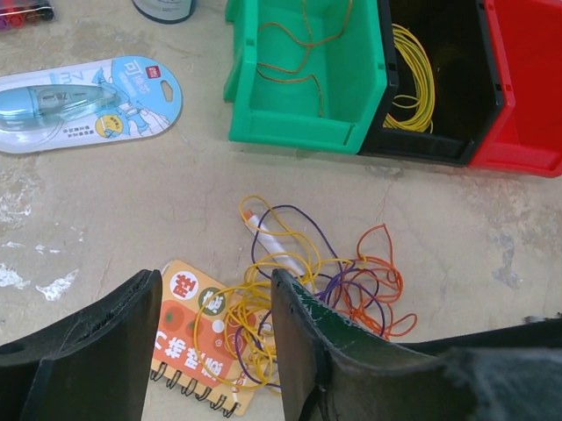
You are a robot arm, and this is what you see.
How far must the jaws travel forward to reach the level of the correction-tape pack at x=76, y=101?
~0.189 m.
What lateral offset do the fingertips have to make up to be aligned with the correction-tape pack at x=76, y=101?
0.119 m left.
